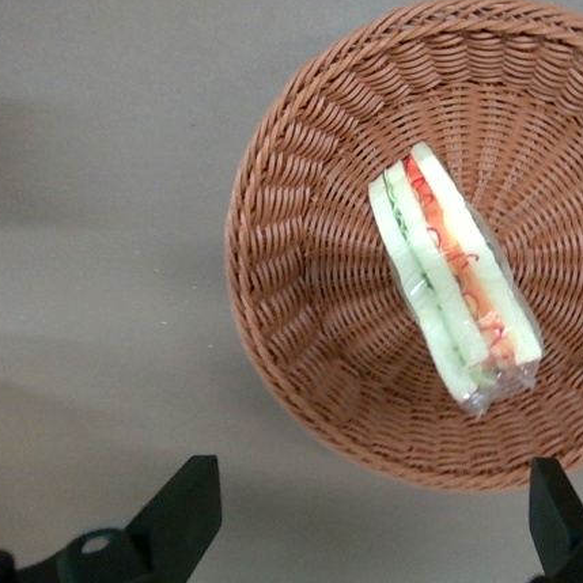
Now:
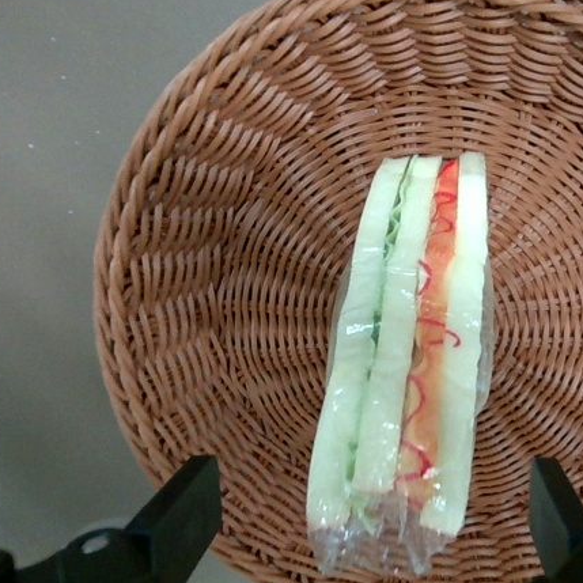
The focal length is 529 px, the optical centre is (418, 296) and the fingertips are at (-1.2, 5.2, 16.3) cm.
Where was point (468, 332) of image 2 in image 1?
[479, 248]
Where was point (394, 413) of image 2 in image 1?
[465, 314]
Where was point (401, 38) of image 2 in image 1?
[389, 71]
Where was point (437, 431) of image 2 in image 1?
[494, 308]
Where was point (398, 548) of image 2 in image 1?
[512, 380]
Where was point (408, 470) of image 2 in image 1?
[492, 340]
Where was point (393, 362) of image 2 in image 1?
[447, 290]
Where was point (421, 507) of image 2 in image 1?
[512, 355]
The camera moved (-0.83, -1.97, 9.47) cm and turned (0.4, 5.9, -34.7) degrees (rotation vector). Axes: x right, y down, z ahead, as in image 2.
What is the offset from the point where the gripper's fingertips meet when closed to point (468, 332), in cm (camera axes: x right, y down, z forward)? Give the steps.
Same point in image 1: (479, 248)
Lens distortion: small
Without the rotation = (479, 248) rotated by (-0.4, -5.9, 34.7) degrees = (443, 279)
Shift in y = 279 - 332 = -53 px
Pixels from centre = 279 - 296 = -17 px
Depth = (focal length · move down - pixels from centre · move ahead) / shift = (529 · (-1.97) - (-17) · 9.47) / (-53) = (-1042.13 - (-160.99)) / (-53) = -881.14 / (-53) = 16.6 cm
Right of the camera = (x - centre x) · depth / focal length = (468 - 418) · 16.6 / 529 = 1.6 cm
Down from the camera = (y - centre y) · depth / focal length = (332 - 296) · 16.6 / 529 = 1.1 cm
From the fingertips = (right, down, depth) - fingertips = (1.6, 1.1, 16.6) - (-1.2, 5.2, 16.3) = (2.8, -4.1, 0.3) cm
Between the fingers? no
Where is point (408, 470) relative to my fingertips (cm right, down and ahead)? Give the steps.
Same point in image 1: (492, 340)
Lens distortion: small
Without the rotation = (492, 340) rotated by (-0.4, -5.9, 34.7) degrees = (401, 361)
Shift in y = 361 - 470 = -109 px
Pixels from centre = 361 - 296 = 65 px
Depth = (focal length · move down - pixels from centre · move ahead) / shift = (529 · (-1.97) - 65 · 9.47) / (-109) = (-1042.13 - 615.55) / (-109) = -1657.68 / (-109) = 15.2 cm
Right of the camera = (x - centre x) · depth / focal length = (408 - 418) · 15.2 / 529 = -0.3 cm
Down from the camera = (y - centre y) · depth / focal length = (470 - 296) · 15.2 / 529 = 5.0 cm
From the fingertips = (right, down, depth) - fingertips = (-0.3, 5.0, 15.2) - (-1.2, 5.2, 16.3) = (0.9, -0.2, -1.1) cm
Between the fingers? yes
